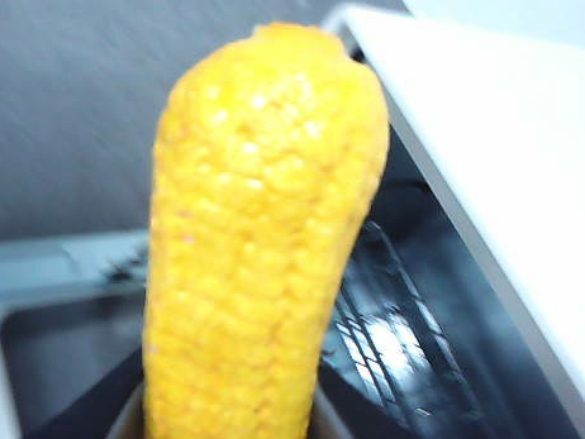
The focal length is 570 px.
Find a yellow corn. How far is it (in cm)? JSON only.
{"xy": [271, 144], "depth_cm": 7.9}
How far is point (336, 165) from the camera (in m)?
0.083
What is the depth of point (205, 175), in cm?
8.2
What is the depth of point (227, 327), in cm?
8.7
